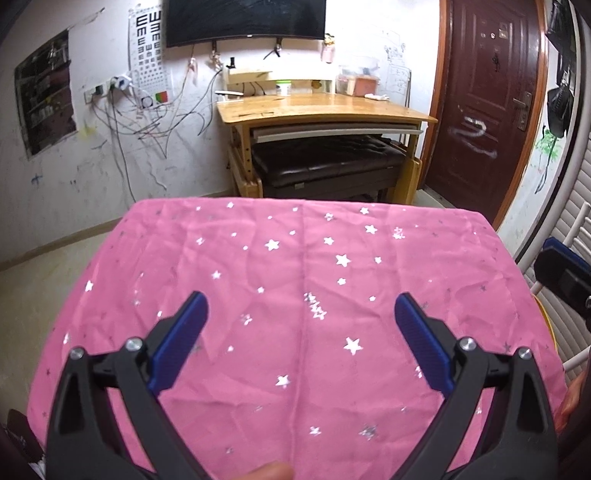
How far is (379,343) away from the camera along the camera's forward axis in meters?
0.169

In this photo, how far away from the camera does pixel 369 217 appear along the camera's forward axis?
0.962 ft

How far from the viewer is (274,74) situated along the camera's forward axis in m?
1.171

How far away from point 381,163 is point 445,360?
1.285 metres

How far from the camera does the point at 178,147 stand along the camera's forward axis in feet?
4.174

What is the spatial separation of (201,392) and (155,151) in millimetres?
1512

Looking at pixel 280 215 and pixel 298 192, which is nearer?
pixel 280 215

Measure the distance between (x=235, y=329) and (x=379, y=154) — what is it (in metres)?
1.248

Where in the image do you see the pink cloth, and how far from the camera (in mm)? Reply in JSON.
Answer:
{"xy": [297, 282], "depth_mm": 218}

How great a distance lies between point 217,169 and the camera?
1.477m

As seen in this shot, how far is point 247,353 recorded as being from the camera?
16.4 cm

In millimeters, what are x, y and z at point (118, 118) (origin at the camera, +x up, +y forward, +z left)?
(720, 978, 1076)

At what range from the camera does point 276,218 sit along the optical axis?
29.0 cm

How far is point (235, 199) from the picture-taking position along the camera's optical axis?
31.8 cm

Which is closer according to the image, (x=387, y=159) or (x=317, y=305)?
(x=317, y=305)

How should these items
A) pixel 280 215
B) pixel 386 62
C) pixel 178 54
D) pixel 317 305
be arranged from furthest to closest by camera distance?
pixel 386 62, pixel 178 54, pixel 280 215, pixel 317 305

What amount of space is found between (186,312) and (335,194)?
114.6 cm

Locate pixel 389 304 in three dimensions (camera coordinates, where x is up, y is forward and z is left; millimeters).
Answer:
(-59, 197, -85)
